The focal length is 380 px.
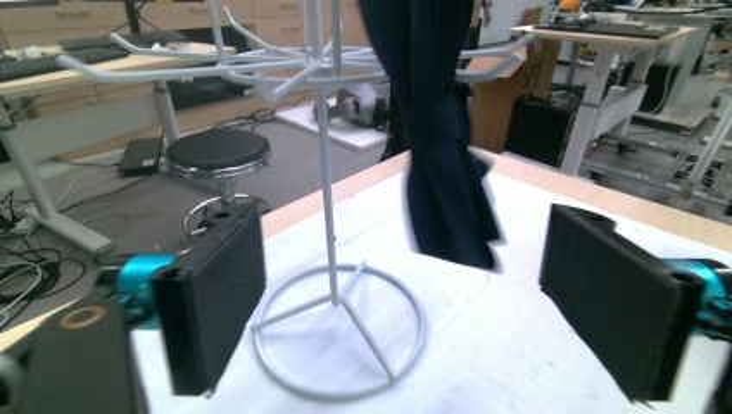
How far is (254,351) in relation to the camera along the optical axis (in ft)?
0.92

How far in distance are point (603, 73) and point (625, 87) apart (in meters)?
0.72

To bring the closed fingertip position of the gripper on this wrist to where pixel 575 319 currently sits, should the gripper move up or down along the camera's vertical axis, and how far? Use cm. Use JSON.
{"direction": "down", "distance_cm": 2.0}

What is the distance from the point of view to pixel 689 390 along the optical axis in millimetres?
258

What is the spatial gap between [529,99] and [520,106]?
0.221ft

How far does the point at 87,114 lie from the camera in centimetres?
145.6

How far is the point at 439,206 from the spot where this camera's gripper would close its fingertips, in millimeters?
39

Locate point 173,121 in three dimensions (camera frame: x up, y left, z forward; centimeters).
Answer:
(39.6, 89.1, 172.4)

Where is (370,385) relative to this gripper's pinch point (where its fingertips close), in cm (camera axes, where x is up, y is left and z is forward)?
(-11.4, 0.7, 14.1)

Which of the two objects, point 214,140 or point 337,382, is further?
point 214,140

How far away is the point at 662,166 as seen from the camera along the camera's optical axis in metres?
2.09

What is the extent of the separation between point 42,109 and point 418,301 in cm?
220.1

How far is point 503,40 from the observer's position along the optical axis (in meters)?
3.83

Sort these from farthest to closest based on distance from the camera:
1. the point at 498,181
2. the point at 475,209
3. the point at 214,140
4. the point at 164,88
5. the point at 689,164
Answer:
1. the point at 689,164
2. the point at 164,88
3. the point at 214,140
4. the point at 498,181
5. the point at 475,209

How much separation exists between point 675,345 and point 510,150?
2316 mm

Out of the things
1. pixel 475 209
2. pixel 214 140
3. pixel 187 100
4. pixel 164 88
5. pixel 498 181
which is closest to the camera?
pixel 475 209

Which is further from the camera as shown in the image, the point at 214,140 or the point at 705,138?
the point at 705,138

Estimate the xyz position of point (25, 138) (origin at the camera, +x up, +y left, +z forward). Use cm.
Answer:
(24.1, 120.3, 131.1)

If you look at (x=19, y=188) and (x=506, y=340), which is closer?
(x=506, y=340)

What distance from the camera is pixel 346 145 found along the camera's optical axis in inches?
88.15

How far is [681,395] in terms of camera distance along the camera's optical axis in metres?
0.26

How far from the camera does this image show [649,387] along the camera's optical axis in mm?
68

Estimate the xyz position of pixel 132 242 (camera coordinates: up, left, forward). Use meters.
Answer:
(-0.136, 0.903, 1.435)

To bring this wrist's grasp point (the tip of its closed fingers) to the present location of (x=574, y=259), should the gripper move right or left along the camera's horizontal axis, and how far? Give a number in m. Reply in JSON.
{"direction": "right", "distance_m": 0.040}

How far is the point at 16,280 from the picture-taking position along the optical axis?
4.053 feet

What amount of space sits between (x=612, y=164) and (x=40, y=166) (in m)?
3.12

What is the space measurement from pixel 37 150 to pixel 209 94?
125.4 centimetres
